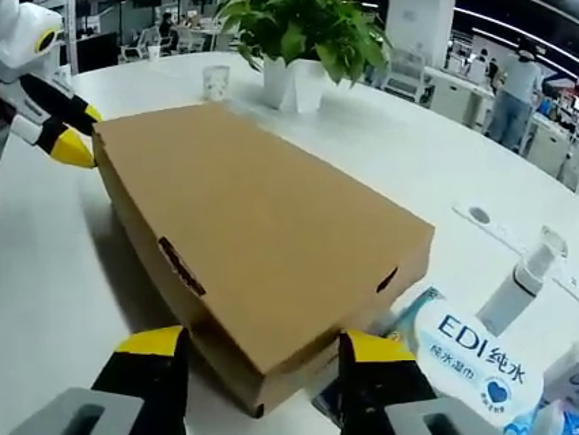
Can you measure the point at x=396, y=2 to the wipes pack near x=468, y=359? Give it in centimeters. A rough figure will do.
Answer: About 572 centimeters.
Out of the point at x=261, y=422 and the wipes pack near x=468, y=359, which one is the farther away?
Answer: The point at x=261, y=422.
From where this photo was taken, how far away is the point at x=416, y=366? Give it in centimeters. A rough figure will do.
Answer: About 8 centimeters.
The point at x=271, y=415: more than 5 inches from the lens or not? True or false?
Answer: True.
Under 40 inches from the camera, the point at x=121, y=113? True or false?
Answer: True.
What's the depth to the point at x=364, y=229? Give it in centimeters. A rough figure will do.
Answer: About 15 centimeters.
